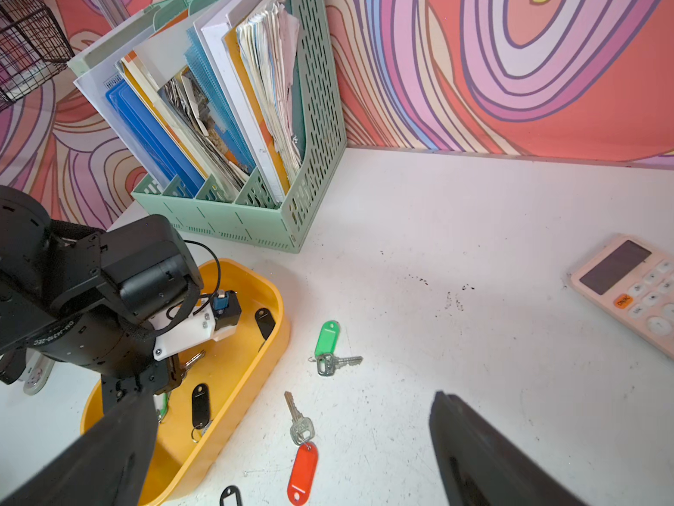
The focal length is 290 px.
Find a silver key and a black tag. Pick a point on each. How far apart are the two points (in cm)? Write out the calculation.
Silver key: at (330, 363), depth ~ 34.4 cm
Black tag: at (200, 404), depth ~ 35.7 cm
Difference across the image ~ 16.6 cm
Depth difference = 35.7 - 34.4 = 1.3 cm
Total distance = sqrt(difference across the image**2 + depth difference**2) = sqrt(16.6**2 + 1.3**2) = 16.7 cm
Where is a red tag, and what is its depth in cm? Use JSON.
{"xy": [304, 469], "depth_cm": 29.1}
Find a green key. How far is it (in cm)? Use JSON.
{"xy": [330, 332], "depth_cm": 36.3}
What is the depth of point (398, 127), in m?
0.529
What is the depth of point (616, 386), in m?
0.260
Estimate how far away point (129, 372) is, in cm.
28.7
